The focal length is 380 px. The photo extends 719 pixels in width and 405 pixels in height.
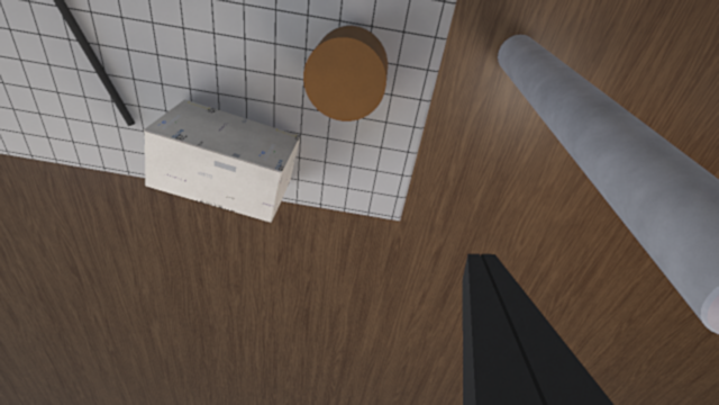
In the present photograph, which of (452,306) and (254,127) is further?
(452,306)

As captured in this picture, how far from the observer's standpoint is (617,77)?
959 millimetres

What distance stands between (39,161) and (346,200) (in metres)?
1.420

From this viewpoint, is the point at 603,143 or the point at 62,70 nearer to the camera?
the point at 62,70

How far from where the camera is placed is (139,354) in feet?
6.095

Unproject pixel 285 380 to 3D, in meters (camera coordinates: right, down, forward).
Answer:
(-0.359, 0.868, 1.872)

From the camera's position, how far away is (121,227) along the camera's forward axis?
1.396m

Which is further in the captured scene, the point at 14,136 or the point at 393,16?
the point at 14,136

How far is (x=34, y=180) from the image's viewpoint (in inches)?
51.53

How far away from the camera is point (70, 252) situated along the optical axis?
149.4cm

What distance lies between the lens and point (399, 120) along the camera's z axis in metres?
0.262

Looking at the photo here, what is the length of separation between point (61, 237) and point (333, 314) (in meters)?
1.076

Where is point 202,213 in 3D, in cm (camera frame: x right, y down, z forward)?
(-54.0, 3.7, 132.4)

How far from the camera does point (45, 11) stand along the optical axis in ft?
0.793

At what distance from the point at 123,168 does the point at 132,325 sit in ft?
5.746

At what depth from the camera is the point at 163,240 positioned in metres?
1.413

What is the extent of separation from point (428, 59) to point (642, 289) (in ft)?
4.945
